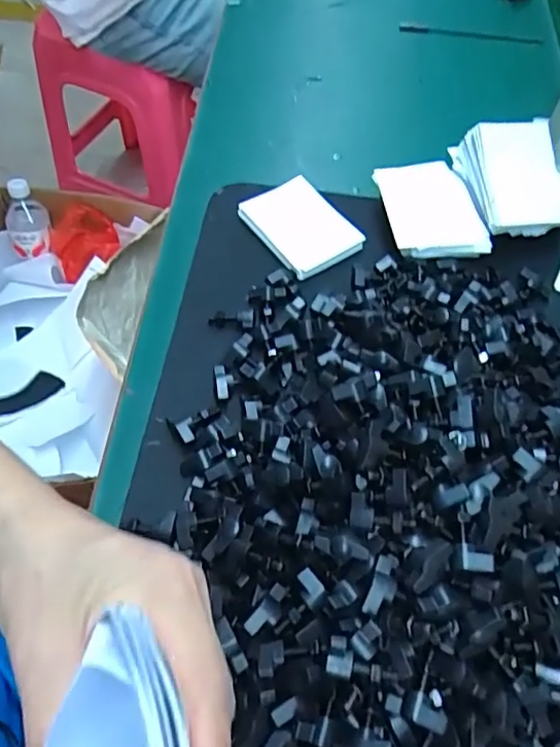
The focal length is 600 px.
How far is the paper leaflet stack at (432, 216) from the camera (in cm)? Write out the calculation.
Edges: (374, 171), (490, 252)
Physical size ≈ 10.9 cm
Apparent size = √((490 - 374)² + (252 - 171)²) = 141 px
Depth = focal length · physical size / apparent size = 600 · 10.9 / 141 = 46.4 cm
